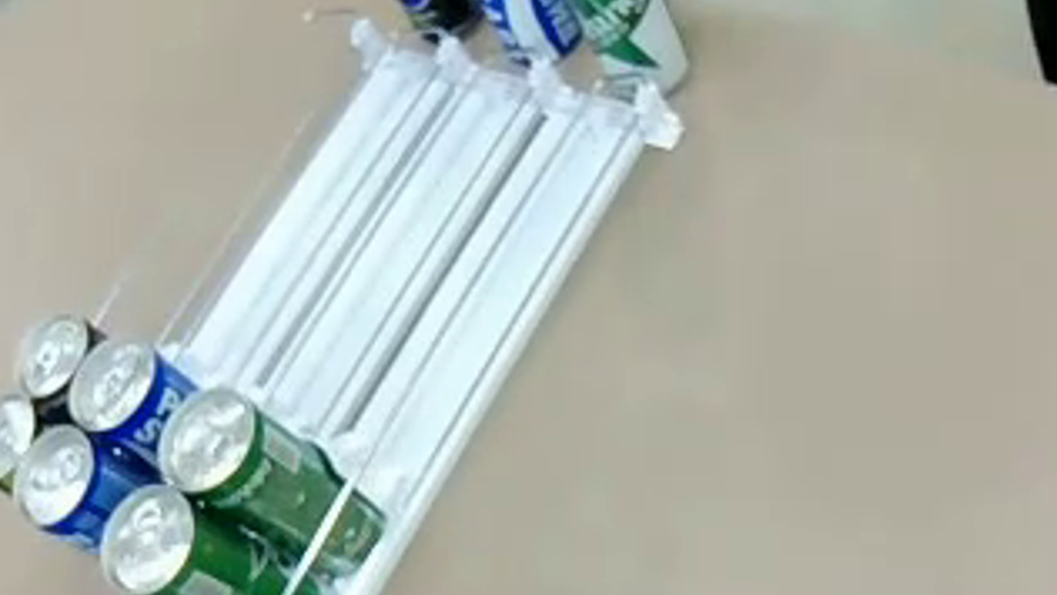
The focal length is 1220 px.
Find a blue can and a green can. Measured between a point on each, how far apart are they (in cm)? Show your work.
Blue can: at (122, 399), depth: about 56.2 cm
Green can: at (225, 452), depth: about 52.8 cm
Offset across the image: about 6.7 cm
Depth offset = 56.2 - 52.8 = 3.4 cm
Total distance = sqrt(offset across the image^2 + depth offset^2) = sqrt(6.7^2 + 3.4^2) = 7.5 cm
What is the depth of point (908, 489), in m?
0.563
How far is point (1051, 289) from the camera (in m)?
0.578
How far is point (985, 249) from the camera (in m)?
0.600
